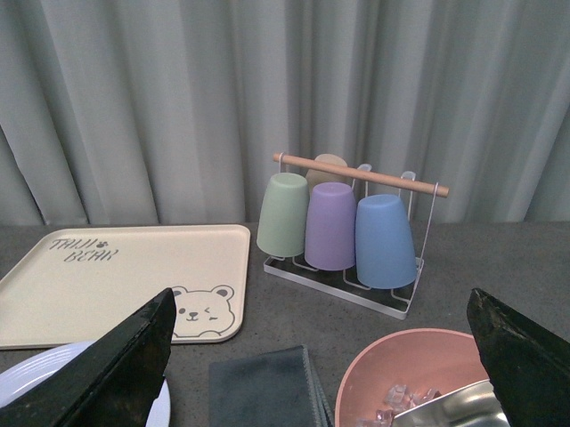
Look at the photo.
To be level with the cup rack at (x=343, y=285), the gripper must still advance 33cm.
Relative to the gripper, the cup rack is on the right.
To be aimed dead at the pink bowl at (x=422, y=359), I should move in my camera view down.
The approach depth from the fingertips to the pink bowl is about 16cm.
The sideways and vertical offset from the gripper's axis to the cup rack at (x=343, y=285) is 8cm right and 28cm down.
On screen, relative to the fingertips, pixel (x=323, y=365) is lower.
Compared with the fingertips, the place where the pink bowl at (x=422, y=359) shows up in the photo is lower.
